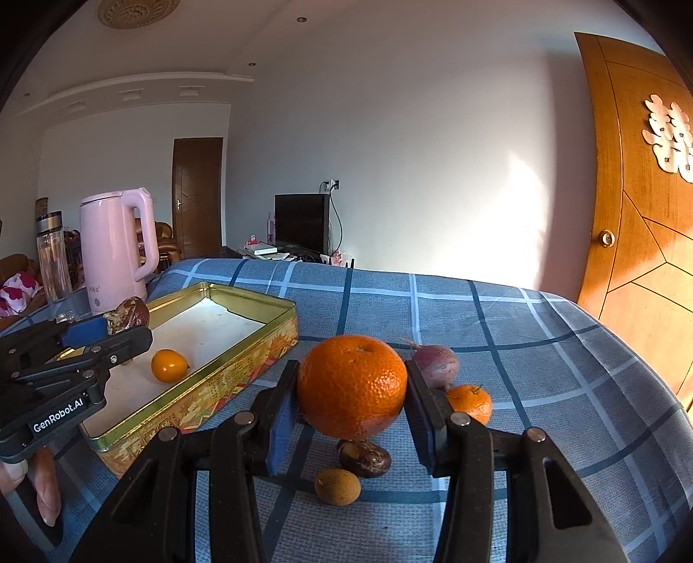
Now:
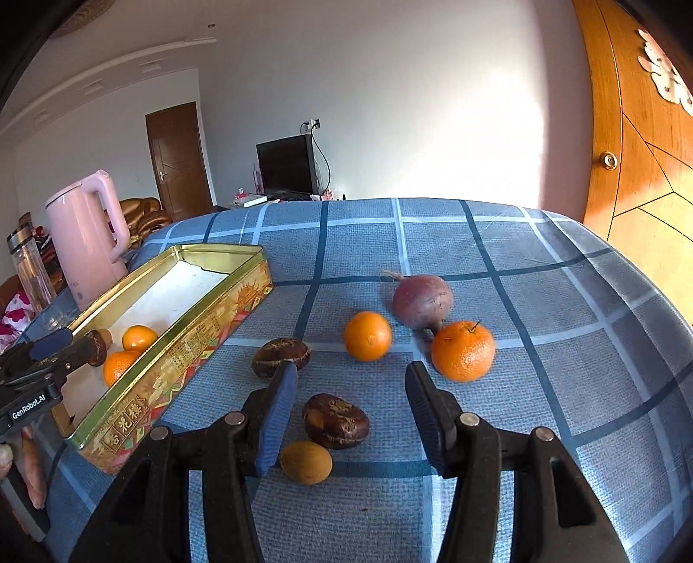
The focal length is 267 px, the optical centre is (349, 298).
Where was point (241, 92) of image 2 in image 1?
[268, 139]
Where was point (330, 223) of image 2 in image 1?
[353, 290]
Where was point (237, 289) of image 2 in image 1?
[271, 338]
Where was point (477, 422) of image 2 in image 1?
on the gripper
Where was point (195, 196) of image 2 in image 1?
[207, 232]
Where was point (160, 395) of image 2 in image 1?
[192, 418]
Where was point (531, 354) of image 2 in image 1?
[521, 414]
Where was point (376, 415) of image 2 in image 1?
[393, 455]
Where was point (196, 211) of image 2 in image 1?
[206, 248]
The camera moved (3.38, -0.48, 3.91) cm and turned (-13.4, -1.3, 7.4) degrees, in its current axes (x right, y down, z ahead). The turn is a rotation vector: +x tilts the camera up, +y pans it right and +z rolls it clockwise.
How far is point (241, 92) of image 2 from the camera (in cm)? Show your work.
In image 1: (268, 139)
Lens distortion: too large to triangulate
Depth ~ 203.3 cm
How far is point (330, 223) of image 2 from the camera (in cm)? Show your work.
In image 1: (353, 290)
Lens distortion: small
Without the rotation = (353, 290) rotated by (13.4, 1.3, -7.4) degrees = (354, 225)
Shift in x = 354 - 330 = 24 px
Pixels from centre = 354 - 349 = 5 px
Depth = (focal length * move right - pixels from centre * move ahead) / shift = (267 * 3.38 - 5 * 3.91) / 24 = (902.46 - 19.55) / 24 = 882.91 / 24 = 36.8 cm
